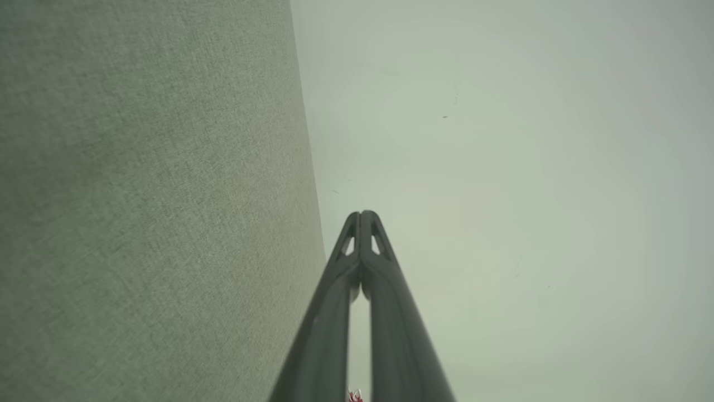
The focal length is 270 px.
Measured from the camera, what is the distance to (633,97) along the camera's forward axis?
0.399m

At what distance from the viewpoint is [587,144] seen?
0.441 m

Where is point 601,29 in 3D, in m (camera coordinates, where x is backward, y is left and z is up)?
(-0.369, -0.353, 0.266)

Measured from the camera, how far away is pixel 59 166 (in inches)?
4.15

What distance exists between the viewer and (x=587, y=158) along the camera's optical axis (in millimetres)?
451

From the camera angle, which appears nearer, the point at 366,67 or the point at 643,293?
the point at 366,67

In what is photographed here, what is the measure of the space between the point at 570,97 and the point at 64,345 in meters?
0.606

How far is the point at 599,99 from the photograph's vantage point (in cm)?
40.8

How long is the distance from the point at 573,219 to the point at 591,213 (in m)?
0.031

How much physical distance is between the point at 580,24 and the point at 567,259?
1.376ft

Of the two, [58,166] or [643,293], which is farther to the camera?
[643,293]

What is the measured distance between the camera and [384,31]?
418 millimetres

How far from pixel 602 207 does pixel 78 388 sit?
695 mm

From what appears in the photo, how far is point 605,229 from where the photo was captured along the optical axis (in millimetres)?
503

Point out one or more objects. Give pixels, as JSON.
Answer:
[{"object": "wall", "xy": [530, 168]}, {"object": "desk", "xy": [140, 195]}]

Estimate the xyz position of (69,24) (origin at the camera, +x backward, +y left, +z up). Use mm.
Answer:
(-107, 126, 82)

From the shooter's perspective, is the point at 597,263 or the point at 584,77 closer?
the point at 584,77

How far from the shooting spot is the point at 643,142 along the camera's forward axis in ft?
1.394
